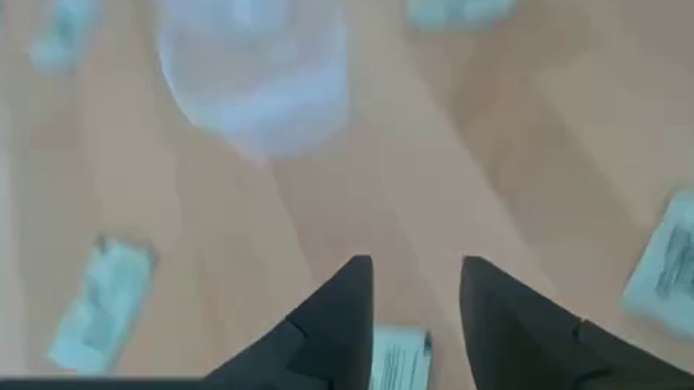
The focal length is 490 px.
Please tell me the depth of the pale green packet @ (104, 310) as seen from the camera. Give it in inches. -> 9.1 inches.
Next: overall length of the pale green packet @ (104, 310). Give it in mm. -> 61 millimeters.
